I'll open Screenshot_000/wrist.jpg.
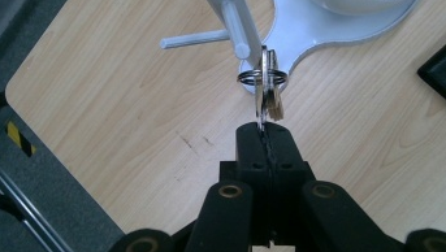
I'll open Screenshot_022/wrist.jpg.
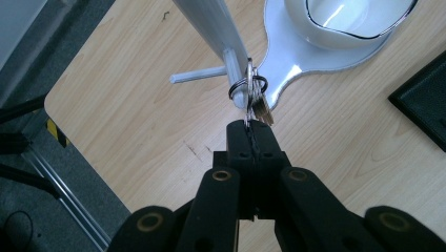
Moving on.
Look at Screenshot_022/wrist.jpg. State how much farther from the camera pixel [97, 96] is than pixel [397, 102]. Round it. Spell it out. Twelve centimetres
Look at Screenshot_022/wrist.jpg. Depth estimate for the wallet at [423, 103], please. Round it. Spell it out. Twenty-six centimetres
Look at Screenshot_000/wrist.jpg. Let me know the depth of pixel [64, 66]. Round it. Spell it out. Forty-one centimetres
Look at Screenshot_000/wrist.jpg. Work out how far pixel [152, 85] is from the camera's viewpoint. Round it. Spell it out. Thirty-eight centimetres
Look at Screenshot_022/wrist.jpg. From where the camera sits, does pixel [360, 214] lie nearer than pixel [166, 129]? Yes
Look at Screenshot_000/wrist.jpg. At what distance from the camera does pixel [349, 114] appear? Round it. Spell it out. Thirty-one centimetres
